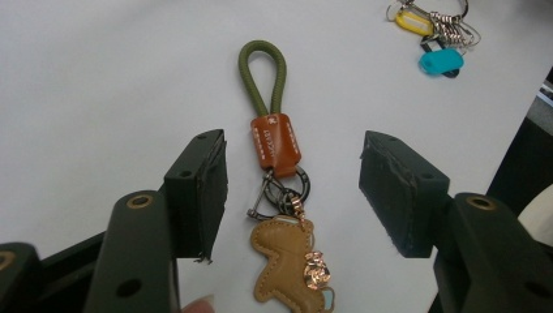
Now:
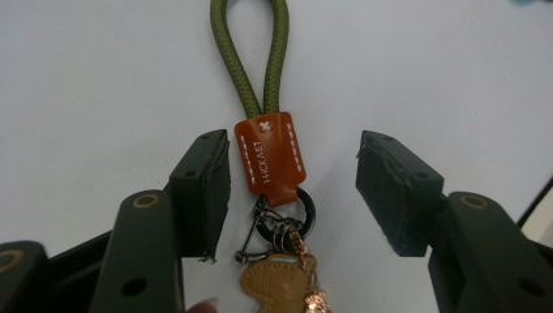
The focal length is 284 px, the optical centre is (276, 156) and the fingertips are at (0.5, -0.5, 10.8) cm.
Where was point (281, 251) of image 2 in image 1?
[284, 213]
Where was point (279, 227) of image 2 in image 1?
[282, 194]
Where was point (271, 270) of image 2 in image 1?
[276, 227]
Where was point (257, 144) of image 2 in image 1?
[266, 131]
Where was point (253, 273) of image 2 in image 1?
[261, 229]
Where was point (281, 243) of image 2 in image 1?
[284, 206]
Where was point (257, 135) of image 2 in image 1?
[267, 126]
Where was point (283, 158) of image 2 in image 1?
[285, 142]
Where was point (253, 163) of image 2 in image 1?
[263, 145]
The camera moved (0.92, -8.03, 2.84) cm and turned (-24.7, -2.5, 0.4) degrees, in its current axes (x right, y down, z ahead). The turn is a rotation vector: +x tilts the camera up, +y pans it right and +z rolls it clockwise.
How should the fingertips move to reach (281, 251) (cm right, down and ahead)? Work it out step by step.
In image 1: (284, 213)
Lens distortion: small
Corrected for the turn = (284, 213) rotated by (24.7, 2.5, -0.4) degrees = (297, 88)
Shift in y = 88 − 251 = -163 px
Pixels from centre = 88 − 156 = -68 px
Depth = (focal length × move down − pixels from centre × move ahead) ÷ shift = (284 × (-8.03) − (-68) × 2.84) ÷ (-163) = (-2280.52 − (-193.12)) ÷ (-163) = -2087.4 ÷ (-163) = 12.8 cm
Right of the camera = (x − centre x) × depth ÷ focal length = (281 − 276) × 12.8 ÷ 284 = 0.2 cm
Down from the camera = (y − centre y) × depth ÷ focal length = (251 − 156) × 12.8 ÷ 284 = 4.3 cm
Offset = (right, down, depth) − fingertips = (0.2, 4.3, 12.8) − (0.5, -0.5, 10.8) = (-0.3, 4.8, 2.0) cm
Between the fingers? no
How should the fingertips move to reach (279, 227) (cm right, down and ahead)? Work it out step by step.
In image 1: (282, 194)
Lens distortion: small
Corrected for the turn = (282, 194) rotated by (24.7, 2.5, -0.4) degrees = (295, 69)
Shift in y = 69 − 227 = -158 px
Pixels from centre = 69 − 156 = -87 px
Depth = (focal length × move down − pixels from centre × move ahead) ÷ shift = (284 × (-8.03) − (-87) × 2.84) ÷ (-158) = (-2280.52 − (-247.08)) ÷ (-158) = -2033.44 ÷ (-158) = 12.9 cm
Right of the camera = (x − centre x) × depth ÷ focal length = (279 − 276) × 12.9 ÷ 284 = 0.1 cm
Down from the camera = (y − centre y) × depth ÷ focal length = (227 − 156) × 12.9 ÷ 284 = 3.2 cm
Offset = (right, down, depth) − fingertips = (0.1, 3.2, 12.9) − (0.5, -0.5, 10.8) = (-0.4, 3.7, 2.1) cm
Between the fingers? no
